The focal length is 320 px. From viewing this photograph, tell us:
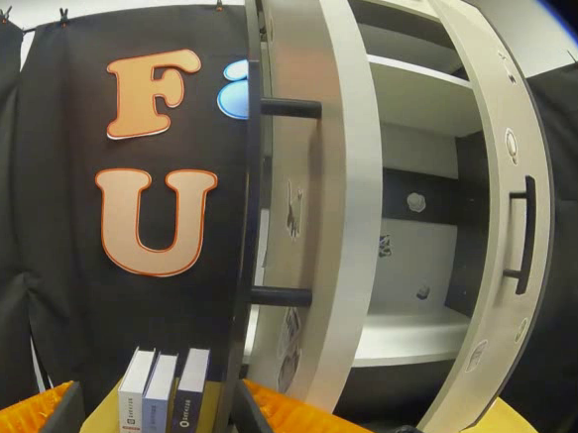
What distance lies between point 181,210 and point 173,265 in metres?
0.161

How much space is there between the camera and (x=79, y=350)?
0.701 meters

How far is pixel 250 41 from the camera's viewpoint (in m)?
0.349

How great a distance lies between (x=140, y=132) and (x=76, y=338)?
0.703m

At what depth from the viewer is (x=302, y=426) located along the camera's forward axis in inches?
3.95

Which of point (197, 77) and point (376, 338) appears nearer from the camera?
point (376, 338)

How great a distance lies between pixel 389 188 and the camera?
0.684m

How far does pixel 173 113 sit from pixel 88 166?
0.283 metres

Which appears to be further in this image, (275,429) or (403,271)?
(403,271)

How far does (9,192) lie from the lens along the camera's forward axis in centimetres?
58.9

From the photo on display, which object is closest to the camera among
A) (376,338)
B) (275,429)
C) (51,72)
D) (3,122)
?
(275,429)

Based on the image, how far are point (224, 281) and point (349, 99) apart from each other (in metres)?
0.727

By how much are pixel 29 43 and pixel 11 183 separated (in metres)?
0.613

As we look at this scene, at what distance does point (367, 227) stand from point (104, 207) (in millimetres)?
774

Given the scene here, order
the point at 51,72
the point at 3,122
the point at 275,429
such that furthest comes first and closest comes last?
the point at 51,72
the point at 3,122
the point at 275,429

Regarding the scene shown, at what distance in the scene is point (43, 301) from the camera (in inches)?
25.37

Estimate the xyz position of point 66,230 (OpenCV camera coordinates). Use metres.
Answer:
(-0.588, 0.038, 0.695)

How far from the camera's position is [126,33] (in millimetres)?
746

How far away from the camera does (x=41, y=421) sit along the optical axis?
0.068 meters

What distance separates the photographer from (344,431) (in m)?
0.096

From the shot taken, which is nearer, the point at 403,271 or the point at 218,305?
the point at 403,271

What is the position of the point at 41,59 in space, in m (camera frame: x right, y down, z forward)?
(-0.711, -0.611, 0.667)

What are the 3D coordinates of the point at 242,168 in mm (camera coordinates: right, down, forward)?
(-112, -134, 779)
